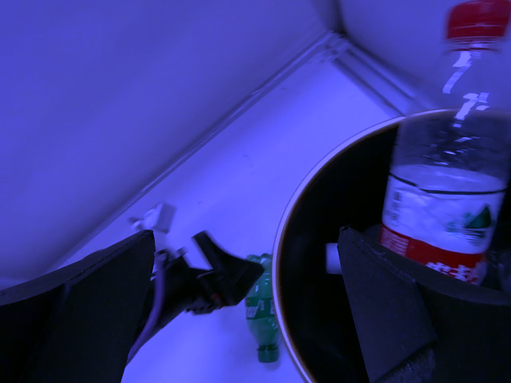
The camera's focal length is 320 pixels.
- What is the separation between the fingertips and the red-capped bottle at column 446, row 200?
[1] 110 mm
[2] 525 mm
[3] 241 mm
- 1
